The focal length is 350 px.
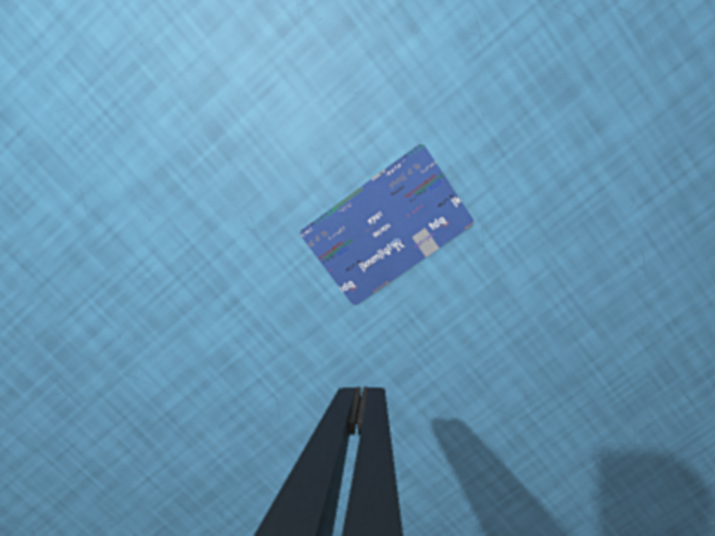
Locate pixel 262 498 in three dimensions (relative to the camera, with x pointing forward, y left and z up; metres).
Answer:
(0.238, 0.060, -0.150)

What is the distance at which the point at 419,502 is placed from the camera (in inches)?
8.96

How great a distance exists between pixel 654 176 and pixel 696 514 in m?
0.225

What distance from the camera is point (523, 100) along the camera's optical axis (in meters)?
0.180

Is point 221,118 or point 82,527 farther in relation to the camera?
point 82,527

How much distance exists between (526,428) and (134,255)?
0.259 meters

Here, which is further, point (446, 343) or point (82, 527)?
point (82, 527)

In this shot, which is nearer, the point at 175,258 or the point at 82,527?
the point at 175,258

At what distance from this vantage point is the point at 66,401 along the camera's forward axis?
0.784 ft

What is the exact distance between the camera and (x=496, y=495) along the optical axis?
221mm

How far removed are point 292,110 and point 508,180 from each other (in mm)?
125

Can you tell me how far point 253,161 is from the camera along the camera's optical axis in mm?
201

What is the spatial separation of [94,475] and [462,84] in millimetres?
330

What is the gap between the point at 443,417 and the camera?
21.6 cm

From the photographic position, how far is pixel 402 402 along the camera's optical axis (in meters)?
0.217

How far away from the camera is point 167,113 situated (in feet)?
0.662

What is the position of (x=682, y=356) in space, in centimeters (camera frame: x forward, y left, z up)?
(19.3, -19.9, -5.4)
